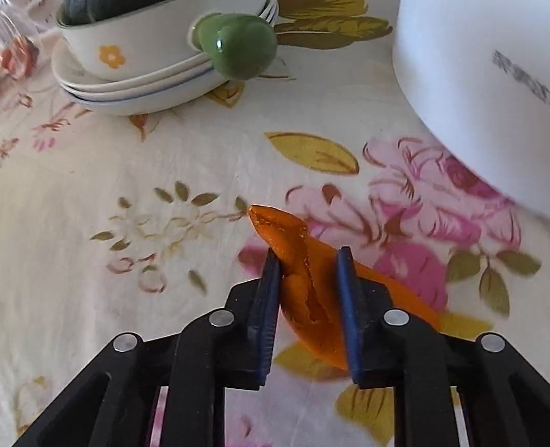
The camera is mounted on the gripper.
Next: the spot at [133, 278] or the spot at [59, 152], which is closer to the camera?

the spot at [133, 278]

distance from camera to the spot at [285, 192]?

6.3 inches

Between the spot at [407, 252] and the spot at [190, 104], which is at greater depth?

the spot at [190, 104]

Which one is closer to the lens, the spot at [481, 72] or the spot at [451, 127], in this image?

the spot at [481, 72]

